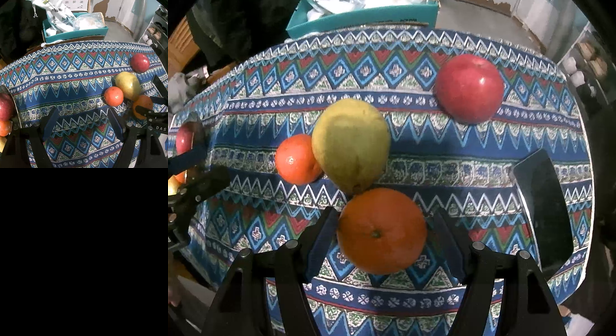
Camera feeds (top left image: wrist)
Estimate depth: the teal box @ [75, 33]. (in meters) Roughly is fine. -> 0.32
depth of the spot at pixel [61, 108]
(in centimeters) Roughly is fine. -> 16
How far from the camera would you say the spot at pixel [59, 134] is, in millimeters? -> 129
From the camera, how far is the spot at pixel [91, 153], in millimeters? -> 124
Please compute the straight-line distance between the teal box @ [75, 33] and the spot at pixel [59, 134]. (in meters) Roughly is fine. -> 0.40
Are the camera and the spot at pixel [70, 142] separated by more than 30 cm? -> no
